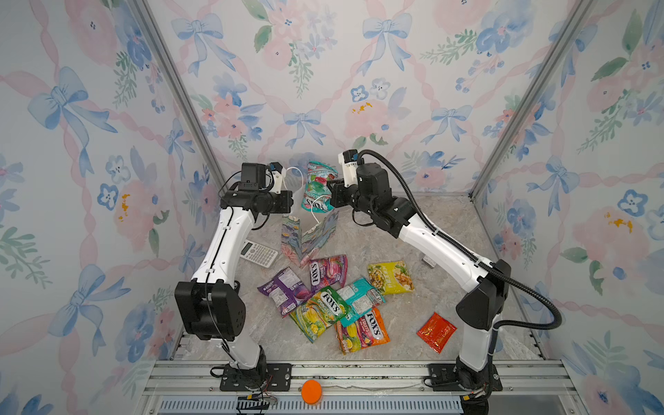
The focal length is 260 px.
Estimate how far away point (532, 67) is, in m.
0.84
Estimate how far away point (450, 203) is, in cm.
119.9
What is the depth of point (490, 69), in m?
0.85
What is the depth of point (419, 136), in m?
1.04
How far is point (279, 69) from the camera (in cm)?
85.1
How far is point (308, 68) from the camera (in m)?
0.85
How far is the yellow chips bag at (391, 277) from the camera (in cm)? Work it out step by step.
Actual size ≈ 15.1 cm
Endpoints: (371, 280), (411, 274)
Size in the image = √((411 − 371)² + (280 − 274)²) = 40 px
Depth = focal length × actual size / size in the image = 260 × 15.1 / 40 = 98.2 cm
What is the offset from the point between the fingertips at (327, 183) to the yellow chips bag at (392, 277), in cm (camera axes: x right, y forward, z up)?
23.0, 18.0, -31.7
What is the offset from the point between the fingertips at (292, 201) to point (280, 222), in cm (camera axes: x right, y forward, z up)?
-3.4, -1.7, -6.9
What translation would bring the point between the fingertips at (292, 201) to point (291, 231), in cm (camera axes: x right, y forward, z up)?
-0.7, 1.8, -9.9
